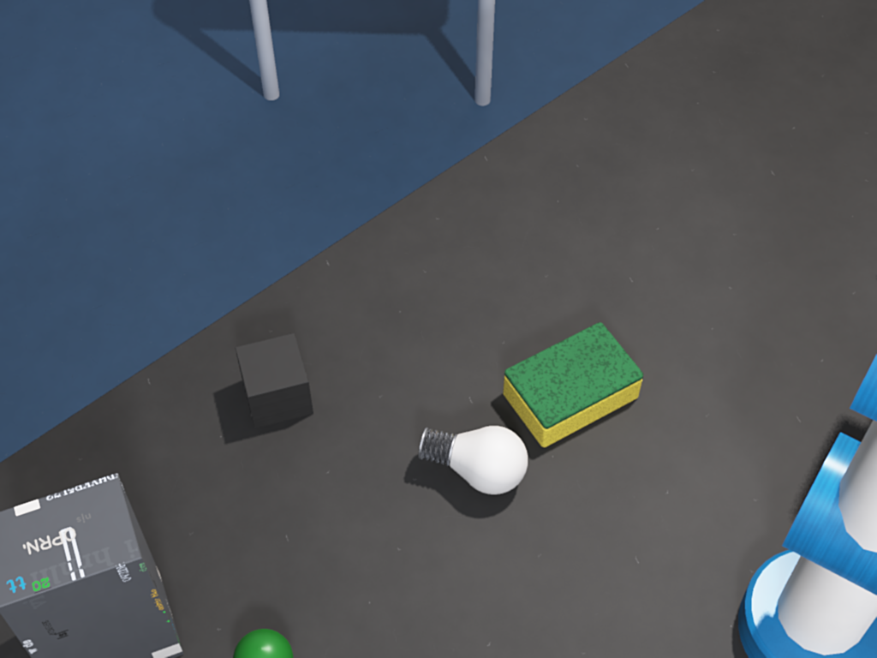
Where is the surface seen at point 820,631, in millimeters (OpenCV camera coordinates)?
(260, 206, 885)

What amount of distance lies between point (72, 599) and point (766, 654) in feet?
1.556

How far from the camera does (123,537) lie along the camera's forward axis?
81.9 cm

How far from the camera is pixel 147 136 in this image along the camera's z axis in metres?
2.283

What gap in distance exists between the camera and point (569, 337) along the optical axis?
1.064 meters

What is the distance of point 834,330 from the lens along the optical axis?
111.2 centimetres

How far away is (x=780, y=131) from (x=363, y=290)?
0.436m

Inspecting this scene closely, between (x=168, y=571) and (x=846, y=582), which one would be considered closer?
(x=846, y=582)

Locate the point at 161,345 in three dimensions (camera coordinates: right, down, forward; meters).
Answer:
(-0.432, 0.026, 2.029)

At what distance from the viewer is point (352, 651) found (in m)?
0.948

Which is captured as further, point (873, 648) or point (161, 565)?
point (161, 565)

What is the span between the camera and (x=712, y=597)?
972mm

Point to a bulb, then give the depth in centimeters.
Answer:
(480, 457), 98.6 centimeters

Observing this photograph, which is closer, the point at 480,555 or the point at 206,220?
the point at 480,555

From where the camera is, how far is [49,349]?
2.025 m

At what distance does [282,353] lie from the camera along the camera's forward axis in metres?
1.039

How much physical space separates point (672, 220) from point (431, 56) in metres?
1.302

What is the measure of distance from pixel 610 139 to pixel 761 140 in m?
0.144
